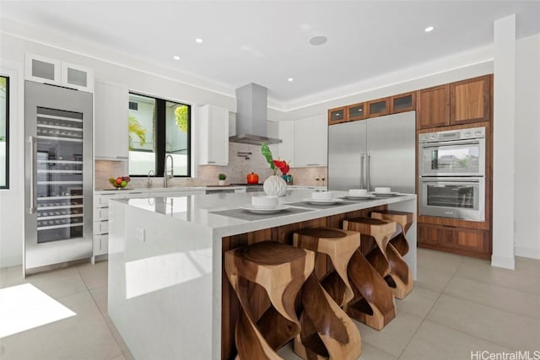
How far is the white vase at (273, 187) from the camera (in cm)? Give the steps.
Endpoints: (262, 185), (287, 185)
Real size ~ 19.8 cm
Size in pixels = 287 - 262 = 25 px
Focal length ~ 260 px
Distance = focal length * real size / size in pixels = 260 * 19.8 / 25 = 205.9 cm
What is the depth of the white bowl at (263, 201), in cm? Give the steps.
Endpoints: (251, 200), (279, 202)
Real size ~ 14.1 cm
Size in pixels = sqrt((279 - 251)**2 + (202 - 200)**2) = 28 px
Distance = focal length * real size / size in pixels = 260 * 14.1 / 28 = 130.9 cm
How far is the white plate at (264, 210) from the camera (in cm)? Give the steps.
Endpoints: (241, 208), (288, 208)
Real size ~ 23.1 cm
Size in pixels = 288 - 241 = 47 px
Distance = focal length * real size / size in pixels = 260 * 23.1 / 47 = 127.8 cm
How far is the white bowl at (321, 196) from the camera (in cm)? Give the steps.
Endpoints: (311, 195), (333, 195)
Real size ~ 14.9 cm
Size in pixels = 333 - 311 = 22 px
Distance = focal length * real size / size in pixels = 260 * 14.9 / 22 = 176.1 cm
